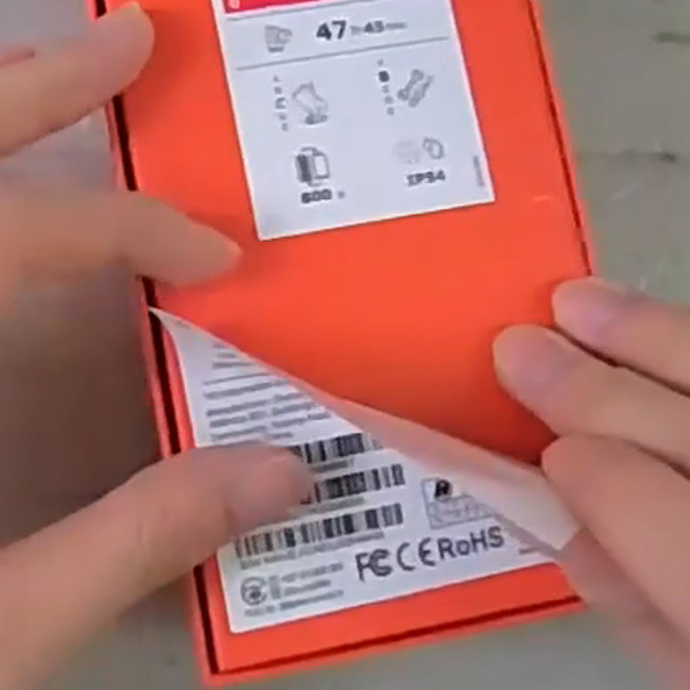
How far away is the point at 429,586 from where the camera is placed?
20.4cm

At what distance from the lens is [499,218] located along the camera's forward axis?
0.704ft

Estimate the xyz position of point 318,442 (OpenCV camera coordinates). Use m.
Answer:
(-0.005, 0.018, 0.202)

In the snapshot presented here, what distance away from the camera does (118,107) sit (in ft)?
0.660

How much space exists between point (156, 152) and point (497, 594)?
0.347 ft

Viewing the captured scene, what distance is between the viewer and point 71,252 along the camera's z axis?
17.3 cm

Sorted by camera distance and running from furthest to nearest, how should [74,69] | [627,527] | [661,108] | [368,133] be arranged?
1. [661,108]
2. [368,133]
3. [74,69]
4. [627,527]

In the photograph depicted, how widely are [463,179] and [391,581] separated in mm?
80

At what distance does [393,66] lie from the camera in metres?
0.212

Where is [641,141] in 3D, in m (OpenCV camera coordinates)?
(0.078, -0.054, 0.288)

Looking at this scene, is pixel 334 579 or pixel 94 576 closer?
pixel 94 576

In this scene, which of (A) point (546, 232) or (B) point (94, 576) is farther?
(A) point (546, 232)

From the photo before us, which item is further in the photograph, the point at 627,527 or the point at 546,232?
the point at 546,232

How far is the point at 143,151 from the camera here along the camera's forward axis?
201mm

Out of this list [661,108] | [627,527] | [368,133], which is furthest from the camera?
[661,108]

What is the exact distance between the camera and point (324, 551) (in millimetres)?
201

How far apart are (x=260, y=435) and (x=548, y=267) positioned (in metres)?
0.067

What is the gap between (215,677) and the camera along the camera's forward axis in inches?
7.76

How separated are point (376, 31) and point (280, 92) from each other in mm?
24

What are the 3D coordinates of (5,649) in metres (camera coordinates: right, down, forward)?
(-0.054, 0.049, 0.166)

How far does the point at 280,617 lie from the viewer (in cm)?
19.9

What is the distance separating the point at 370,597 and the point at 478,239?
0.072 m
